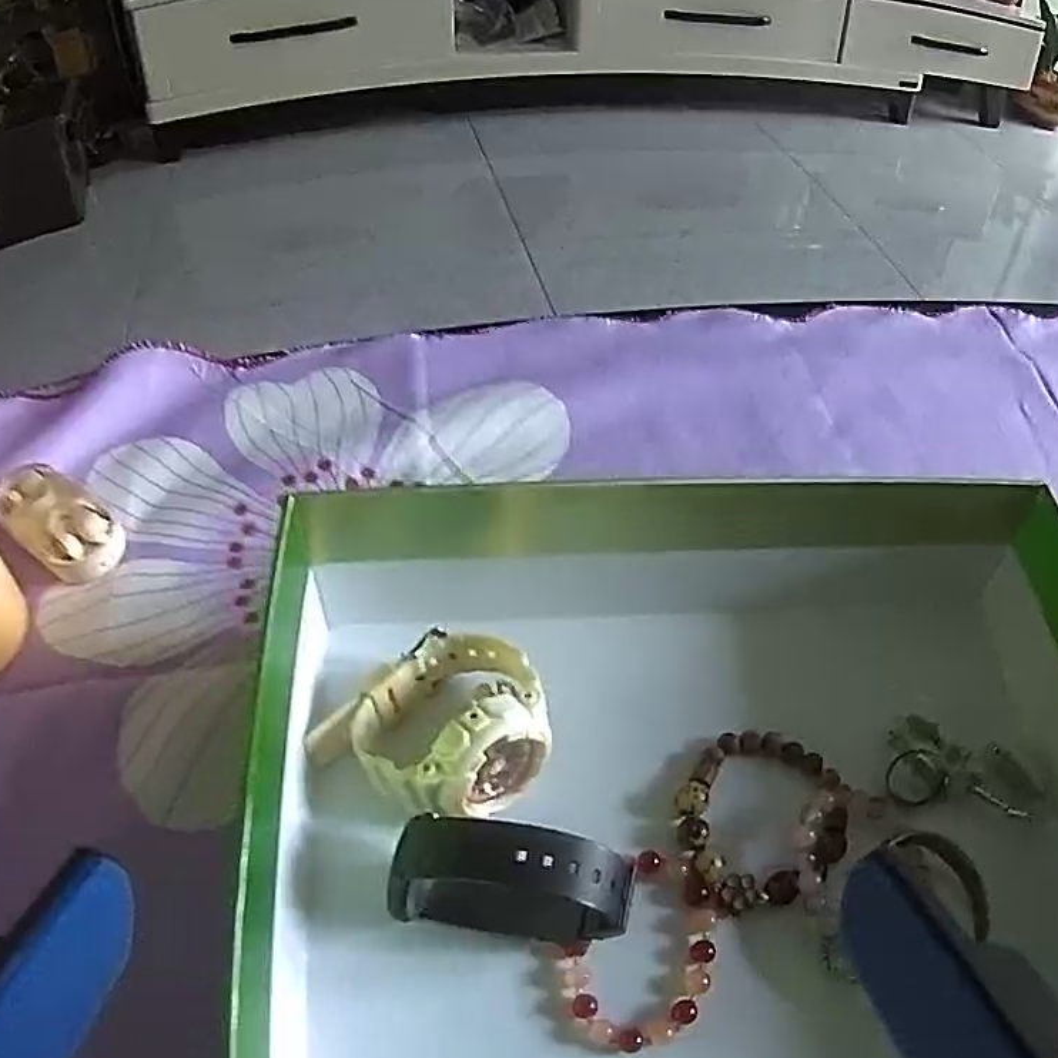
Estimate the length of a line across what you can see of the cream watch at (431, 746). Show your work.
Physical size ≈ 6.4 cm
Edges: (376, 792), (531, 666)
Size in the image = √((531 - 376)² + (792 - 666)²) = 200 px
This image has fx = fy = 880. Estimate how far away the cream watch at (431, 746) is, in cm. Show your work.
Depth = focal length × physical size / size in the image = 880 × 6.4 / 200 = 28.2 cm
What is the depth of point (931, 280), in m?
1.292
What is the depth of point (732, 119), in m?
1.624
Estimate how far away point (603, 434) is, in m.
0.396
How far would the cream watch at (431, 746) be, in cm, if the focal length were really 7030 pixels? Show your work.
Depth = focal length × physical size / size in the image = 7030 × 6.4 / 200 = 225.0 cm
